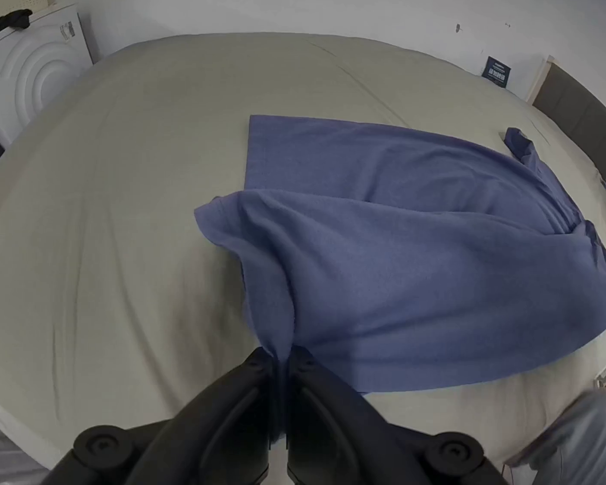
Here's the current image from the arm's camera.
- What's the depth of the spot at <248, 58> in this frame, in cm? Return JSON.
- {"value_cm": 42.4}
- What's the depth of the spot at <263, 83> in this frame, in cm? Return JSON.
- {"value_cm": 34.3}
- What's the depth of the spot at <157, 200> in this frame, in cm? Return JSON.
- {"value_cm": 20.1}
